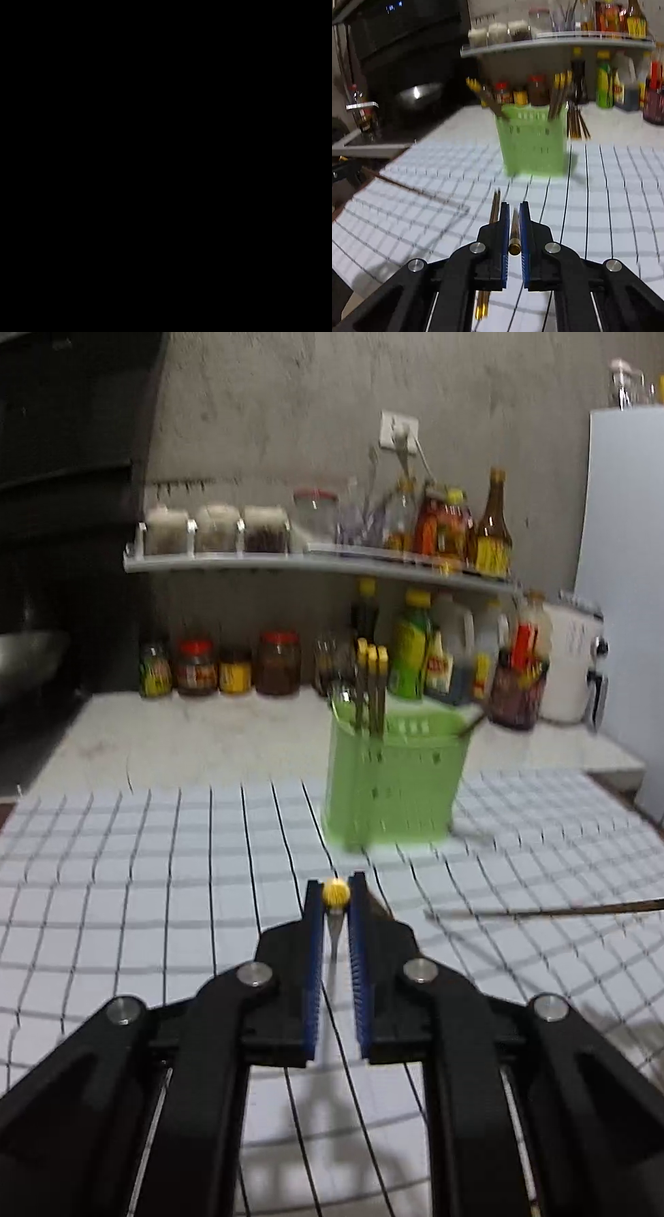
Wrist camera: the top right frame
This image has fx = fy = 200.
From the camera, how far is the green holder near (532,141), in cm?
~38.2 cm
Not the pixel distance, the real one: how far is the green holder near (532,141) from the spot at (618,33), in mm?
~589 mm
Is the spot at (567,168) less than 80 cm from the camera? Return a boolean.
true
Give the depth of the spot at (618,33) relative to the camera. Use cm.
~50.9 cm
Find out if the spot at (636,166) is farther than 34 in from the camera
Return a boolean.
false
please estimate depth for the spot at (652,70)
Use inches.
~17.7 in
